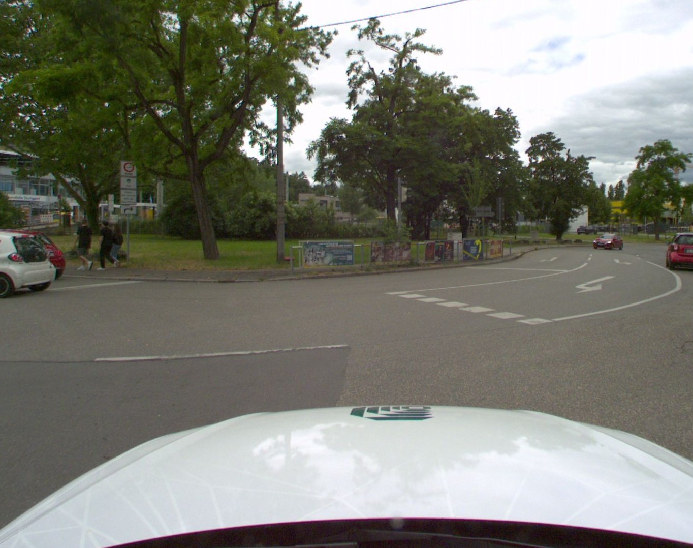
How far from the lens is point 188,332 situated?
24.7 ft

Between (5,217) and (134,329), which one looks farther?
(5,217)

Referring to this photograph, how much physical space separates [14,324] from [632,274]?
53.6 feet

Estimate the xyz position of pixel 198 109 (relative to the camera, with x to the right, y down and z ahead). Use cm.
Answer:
(-517, -575, 1734)

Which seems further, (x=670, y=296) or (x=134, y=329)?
(x=670, y=296)

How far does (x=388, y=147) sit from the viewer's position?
22523 millimetres

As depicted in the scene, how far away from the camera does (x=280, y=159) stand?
23233 millimetres

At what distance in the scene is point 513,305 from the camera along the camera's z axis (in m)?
9.38

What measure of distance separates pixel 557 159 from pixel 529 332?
50021mm

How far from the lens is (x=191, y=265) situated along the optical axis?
19108 millimetres

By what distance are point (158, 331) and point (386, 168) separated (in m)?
18.3

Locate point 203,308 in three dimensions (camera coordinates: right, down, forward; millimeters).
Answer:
(-2658, 613, 9714)

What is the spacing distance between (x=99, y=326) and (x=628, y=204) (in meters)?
68.2

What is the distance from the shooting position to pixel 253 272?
17.7 m

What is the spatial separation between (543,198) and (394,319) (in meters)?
48.7

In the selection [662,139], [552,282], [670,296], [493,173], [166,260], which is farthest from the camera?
[662,139]

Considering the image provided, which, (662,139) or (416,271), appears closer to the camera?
(416,271)

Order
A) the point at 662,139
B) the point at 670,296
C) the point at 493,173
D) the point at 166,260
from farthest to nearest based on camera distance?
the point at 662,139
the point at 493,173
the point at 166,260
the point at 670,296

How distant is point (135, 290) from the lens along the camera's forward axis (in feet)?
43.2

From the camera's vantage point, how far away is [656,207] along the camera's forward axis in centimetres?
5755

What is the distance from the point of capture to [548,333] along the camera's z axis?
6774 mm

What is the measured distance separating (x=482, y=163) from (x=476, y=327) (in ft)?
111

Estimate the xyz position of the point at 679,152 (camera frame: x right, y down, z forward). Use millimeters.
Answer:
(42117, -15013, 57842)
